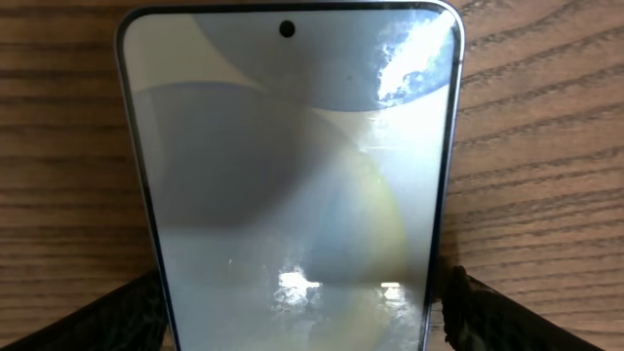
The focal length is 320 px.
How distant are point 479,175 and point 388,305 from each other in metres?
0.04

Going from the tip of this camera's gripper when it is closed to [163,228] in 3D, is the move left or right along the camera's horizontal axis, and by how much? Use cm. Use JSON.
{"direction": "left", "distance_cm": 3.8}

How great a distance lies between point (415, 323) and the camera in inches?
3.61

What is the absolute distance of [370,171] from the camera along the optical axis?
77mm

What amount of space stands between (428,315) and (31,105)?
12.0 cm

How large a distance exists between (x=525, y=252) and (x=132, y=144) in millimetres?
115

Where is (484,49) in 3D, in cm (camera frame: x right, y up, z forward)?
(4.1, 3.0, 7.5)

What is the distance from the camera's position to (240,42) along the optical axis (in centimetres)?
6.7

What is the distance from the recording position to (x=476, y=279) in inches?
3.80

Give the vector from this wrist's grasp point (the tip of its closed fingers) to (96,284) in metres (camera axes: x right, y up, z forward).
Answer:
(-0.065, 0.001, 0.000)

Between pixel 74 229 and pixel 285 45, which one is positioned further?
pixel 74 229

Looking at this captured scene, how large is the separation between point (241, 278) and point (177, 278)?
17 millimetres

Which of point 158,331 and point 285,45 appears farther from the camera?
point 158,331

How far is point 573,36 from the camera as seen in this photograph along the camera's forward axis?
7.5cm

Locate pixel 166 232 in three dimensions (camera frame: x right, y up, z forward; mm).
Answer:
(-38, -15, 82)

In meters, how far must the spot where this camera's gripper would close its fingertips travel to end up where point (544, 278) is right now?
0.07

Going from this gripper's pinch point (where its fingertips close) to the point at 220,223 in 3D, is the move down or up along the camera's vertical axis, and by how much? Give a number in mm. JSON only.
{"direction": "up", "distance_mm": 22}

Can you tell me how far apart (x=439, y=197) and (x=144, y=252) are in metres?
0.08

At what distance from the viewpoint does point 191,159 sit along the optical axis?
0.08 meters

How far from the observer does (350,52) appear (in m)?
0.07

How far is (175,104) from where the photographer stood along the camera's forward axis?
0.236 feet

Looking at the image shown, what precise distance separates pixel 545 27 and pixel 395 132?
0.143 feet

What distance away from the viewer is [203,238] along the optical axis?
8.2cm

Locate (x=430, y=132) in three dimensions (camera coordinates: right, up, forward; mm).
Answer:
(28, 10, 75)
